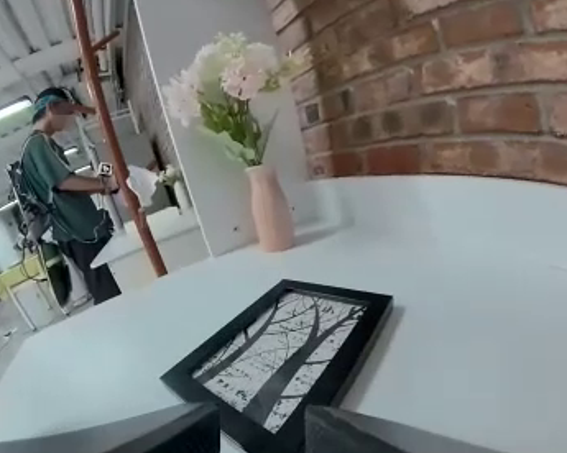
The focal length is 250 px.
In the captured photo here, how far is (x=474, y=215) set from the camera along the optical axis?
0.851 feet

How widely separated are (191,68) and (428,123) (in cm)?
32.5

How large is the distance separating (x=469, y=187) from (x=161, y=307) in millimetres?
400

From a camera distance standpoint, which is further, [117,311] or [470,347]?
[117,311]

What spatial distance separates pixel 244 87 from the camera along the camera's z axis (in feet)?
0.803

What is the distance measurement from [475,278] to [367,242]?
0.507ft

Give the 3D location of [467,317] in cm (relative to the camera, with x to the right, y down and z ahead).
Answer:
(14.5, 6.3, 16.3)

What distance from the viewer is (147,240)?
61.8 cm

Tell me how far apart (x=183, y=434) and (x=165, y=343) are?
17.9 cm

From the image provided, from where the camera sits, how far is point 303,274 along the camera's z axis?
0.958ft

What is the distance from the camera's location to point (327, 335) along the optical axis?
16.4 cm

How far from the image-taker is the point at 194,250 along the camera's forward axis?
94.7 centimetres

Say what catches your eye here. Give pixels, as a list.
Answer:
- person (68, 197)

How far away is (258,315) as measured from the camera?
0.204 meters

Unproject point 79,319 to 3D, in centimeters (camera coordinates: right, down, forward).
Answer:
(-32.1, 13.0, 30.1)

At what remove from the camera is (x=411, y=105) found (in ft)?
1.196

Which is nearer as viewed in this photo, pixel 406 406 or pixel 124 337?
pixel 406 406

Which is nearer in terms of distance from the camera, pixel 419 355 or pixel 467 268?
pixel 419 355
